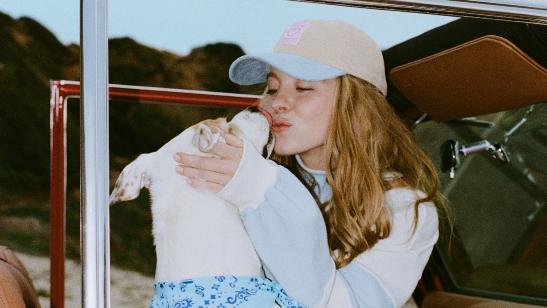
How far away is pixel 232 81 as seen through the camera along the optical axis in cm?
119

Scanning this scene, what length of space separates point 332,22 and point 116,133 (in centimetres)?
96

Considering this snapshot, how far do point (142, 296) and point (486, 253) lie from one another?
5.30 ft

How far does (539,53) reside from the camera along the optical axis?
1035 mm

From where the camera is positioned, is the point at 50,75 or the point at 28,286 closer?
the point at 28,286

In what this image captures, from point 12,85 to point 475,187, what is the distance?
8292 mm

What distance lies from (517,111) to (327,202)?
857 millimetres

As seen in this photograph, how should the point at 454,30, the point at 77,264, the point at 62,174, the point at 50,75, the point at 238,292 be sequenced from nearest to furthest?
the point at 238,292 → the point at 454,30 → the point at 62,174 → the point at 77,264 → the point at 50,75

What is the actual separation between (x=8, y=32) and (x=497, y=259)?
8.67m

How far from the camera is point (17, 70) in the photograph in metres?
9.16

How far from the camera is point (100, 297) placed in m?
0.69

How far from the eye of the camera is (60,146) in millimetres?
1342

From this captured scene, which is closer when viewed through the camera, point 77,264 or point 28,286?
point 28,286

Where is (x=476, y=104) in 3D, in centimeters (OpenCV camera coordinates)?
(47, -11, 134)

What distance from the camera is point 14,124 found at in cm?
898

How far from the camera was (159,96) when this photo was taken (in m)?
1.36

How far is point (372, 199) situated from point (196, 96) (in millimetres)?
572

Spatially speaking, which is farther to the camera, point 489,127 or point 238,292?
point 489,127

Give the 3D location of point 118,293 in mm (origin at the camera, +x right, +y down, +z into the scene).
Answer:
(-847, 764, 3142)

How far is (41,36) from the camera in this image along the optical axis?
29.9ft

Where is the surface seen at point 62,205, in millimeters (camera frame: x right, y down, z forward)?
(-494, 121, 1341)

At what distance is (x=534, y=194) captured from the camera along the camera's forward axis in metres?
2.98

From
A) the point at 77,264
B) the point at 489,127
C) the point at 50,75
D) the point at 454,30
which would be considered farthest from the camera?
the point at 50,75
